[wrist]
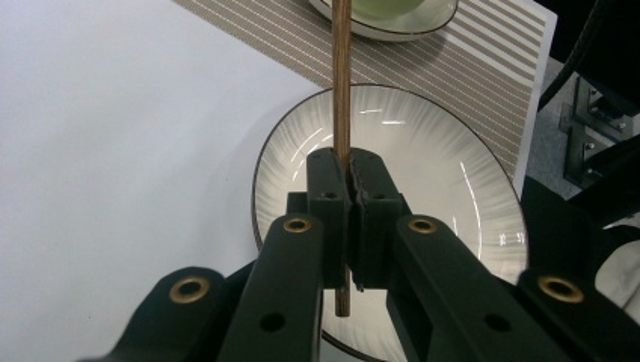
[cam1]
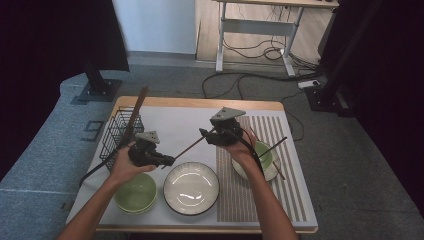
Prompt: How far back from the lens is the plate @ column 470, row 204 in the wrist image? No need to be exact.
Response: The plate @ column 470, row 204 in the wrist image sits about 24cm away.

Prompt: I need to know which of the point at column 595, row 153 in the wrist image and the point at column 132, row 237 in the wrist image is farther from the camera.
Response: The point at column 595, row 153 in the wrist image is deeper.

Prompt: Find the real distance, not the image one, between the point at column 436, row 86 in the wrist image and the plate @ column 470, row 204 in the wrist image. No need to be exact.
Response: Around 13cm, point to point.

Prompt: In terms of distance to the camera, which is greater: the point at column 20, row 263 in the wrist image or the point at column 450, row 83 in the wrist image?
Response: The point at column 450, row 83 in the wrist image is the more distant one.

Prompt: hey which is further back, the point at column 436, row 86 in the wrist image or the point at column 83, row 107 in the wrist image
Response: The point at column 436, row 86 in the wrist image sits farther back.

